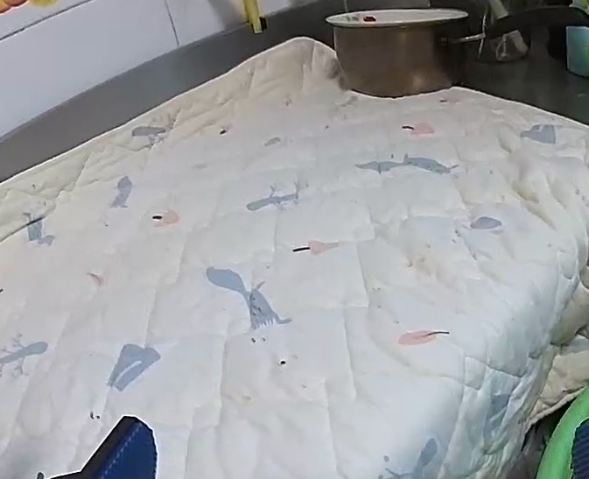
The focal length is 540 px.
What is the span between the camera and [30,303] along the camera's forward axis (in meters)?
0.443

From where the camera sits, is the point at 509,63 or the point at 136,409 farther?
the point at 509,63

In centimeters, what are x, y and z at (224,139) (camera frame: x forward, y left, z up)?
(66.1, 8.8, 12.4)

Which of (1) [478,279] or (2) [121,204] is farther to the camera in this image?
(2) [121,204]

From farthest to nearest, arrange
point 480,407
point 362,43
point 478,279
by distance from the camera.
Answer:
point 362,43 > point 478,279 > point 480,407

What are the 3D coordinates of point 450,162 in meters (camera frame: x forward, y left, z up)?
(0.465, -0.138, 0.070)

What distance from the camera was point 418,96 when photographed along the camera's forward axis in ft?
2.052

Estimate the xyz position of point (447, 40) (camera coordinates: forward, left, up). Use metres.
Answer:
(0.601, -0.179, 0.243)

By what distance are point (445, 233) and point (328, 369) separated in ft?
0.464

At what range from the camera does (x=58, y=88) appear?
594 millimetres

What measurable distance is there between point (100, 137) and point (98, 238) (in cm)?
16.8

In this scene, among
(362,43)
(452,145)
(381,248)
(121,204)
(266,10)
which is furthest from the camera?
(266,10)

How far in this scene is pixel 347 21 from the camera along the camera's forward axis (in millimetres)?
657

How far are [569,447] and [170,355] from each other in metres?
0.260

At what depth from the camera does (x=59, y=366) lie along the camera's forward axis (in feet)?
1.172

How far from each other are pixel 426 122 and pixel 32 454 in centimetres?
47.8

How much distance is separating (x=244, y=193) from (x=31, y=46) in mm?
328

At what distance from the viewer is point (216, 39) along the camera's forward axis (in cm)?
70.0

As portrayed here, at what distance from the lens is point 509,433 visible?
1.119 feet

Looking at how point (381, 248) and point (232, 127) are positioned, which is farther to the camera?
point (232, 127)

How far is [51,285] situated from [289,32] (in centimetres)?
51.4

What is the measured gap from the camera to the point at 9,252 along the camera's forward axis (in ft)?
1.782

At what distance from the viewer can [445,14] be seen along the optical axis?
67.2 cm
